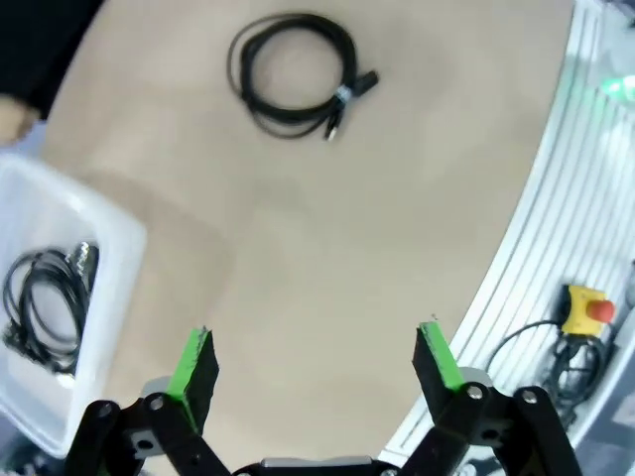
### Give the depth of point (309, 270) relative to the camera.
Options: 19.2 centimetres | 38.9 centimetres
38.9 centimetres

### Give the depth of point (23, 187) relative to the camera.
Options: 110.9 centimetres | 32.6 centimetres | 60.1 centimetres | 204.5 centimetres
32.6 centimetres

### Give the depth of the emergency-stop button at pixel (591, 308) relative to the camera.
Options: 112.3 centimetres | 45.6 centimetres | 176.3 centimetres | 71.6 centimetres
45.6 centimetres

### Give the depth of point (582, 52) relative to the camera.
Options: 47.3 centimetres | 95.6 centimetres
47.3 centimetres

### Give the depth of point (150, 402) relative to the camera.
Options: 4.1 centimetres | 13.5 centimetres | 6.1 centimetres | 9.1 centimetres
9.1 centimetres

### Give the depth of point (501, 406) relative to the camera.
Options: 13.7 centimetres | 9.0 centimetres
9.0 centimetres

